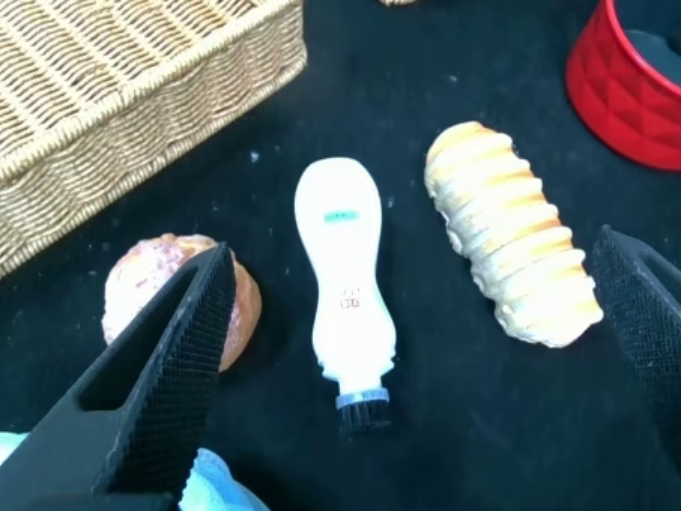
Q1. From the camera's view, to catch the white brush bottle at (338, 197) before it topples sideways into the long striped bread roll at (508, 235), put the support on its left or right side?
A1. right

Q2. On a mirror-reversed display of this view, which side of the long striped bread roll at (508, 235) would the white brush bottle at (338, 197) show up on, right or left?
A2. right

